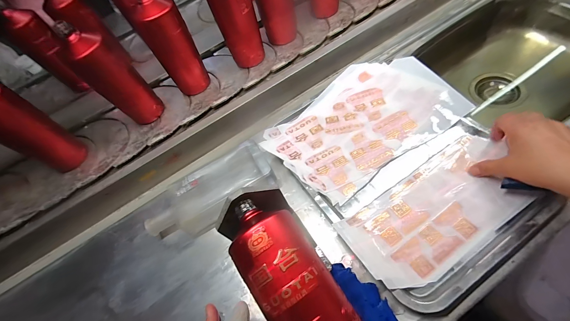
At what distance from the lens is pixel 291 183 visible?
455 millimetres

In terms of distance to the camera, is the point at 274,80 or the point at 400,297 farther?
the point at 274,80

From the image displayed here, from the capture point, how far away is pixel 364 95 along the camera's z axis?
515 mm

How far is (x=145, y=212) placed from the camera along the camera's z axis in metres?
0.500

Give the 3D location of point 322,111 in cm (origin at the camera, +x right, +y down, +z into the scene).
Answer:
(7.6, -9.8, 51.4)

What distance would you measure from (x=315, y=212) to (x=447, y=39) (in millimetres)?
1085

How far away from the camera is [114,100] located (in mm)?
533

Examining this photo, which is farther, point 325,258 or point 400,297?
point 325,258

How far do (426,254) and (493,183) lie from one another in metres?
0.149

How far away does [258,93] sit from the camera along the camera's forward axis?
57.0 centimetres

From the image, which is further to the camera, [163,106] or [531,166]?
[163,106]

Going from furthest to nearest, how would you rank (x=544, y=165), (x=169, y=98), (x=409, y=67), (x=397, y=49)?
1. (x=169, y=98)
2. (x=397, y=49)
3. (x=409, y=67)
4. (x=544, y=165)

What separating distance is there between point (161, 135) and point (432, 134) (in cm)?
54.0

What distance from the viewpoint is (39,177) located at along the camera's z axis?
0.654 m

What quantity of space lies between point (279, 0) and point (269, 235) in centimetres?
52.8

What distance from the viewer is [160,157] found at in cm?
57.4

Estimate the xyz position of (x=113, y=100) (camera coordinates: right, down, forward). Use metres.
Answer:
(-0.356, -0.126, 0.530)

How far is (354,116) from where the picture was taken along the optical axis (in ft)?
1.621

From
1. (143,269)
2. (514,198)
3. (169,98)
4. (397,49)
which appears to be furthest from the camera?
(169,98)

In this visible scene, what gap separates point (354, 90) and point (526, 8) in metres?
0.537

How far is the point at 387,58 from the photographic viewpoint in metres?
0.569

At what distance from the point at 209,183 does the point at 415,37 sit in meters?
0.545

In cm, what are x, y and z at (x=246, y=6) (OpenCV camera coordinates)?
(-7.6, -30.7, 50.6)
